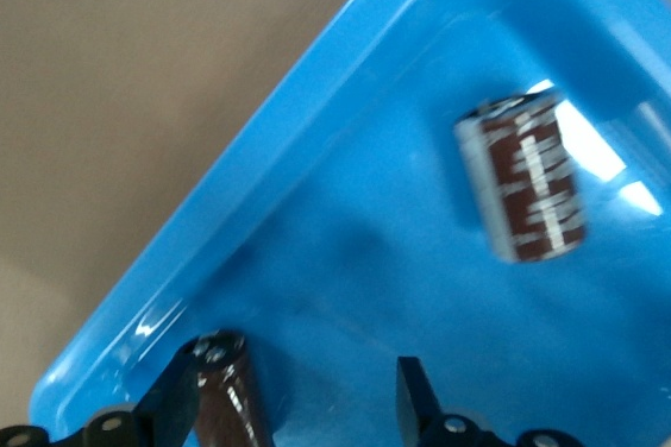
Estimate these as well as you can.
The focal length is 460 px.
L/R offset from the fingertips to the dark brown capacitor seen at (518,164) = Right: 6.5 centimetres.
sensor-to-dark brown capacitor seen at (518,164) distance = 12.9 centimetres.
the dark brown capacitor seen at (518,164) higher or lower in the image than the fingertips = Higher.
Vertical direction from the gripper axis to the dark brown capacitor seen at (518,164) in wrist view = Up.
